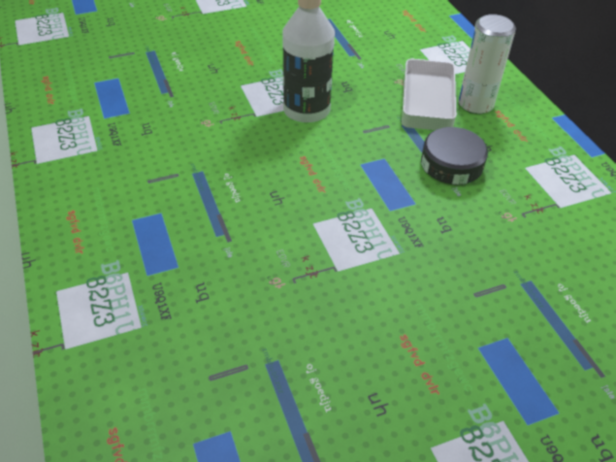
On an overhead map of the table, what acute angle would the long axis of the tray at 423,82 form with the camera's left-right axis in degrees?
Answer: 82
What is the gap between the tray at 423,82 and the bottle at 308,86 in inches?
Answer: 4.2
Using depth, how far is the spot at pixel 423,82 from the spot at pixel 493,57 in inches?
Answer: 5.7
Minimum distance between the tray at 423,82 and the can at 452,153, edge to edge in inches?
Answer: 1.2
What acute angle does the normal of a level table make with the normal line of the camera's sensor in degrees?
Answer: 43
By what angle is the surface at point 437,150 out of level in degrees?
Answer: 1
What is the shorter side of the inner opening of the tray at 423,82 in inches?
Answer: 2.8
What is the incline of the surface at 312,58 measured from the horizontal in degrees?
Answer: 90
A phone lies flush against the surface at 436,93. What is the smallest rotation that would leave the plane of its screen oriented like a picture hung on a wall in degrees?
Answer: 90
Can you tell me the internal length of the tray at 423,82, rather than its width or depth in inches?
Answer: 5.5
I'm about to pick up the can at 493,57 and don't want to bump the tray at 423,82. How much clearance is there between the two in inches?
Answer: 0.3
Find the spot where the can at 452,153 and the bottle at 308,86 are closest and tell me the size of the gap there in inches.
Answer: 6.1
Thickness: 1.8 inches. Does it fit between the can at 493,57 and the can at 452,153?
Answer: Yes
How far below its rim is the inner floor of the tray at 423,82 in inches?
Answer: 0.8
